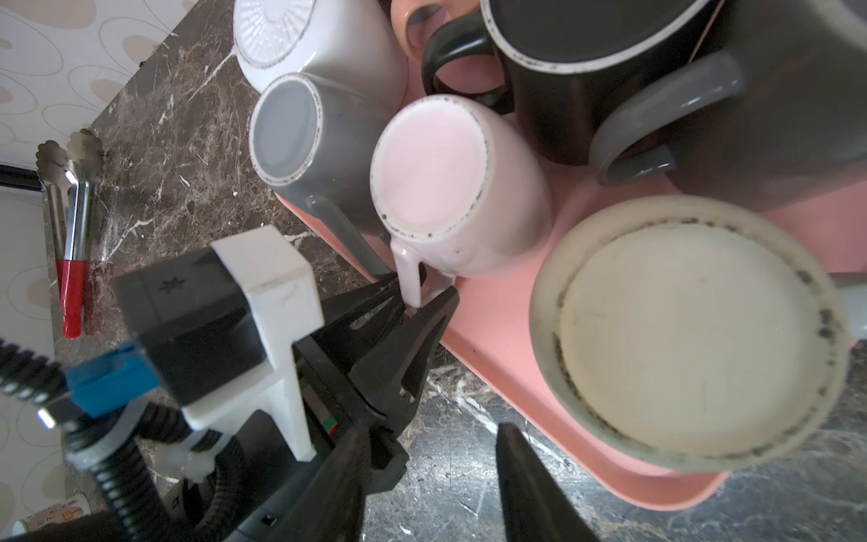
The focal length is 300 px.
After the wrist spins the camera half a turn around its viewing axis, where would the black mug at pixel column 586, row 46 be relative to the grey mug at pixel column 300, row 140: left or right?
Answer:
Left
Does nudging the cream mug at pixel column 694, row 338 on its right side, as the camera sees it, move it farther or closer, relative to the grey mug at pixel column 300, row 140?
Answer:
Closer
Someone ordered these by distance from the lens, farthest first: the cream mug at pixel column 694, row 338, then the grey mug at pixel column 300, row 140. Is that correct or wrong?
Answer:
Wrong
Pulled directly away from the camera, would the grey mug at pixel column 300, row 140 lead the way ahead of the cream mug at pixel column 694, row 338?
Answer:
Yes
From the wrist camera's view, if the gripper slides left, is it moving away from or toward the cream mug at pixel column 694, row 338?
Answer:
Away from
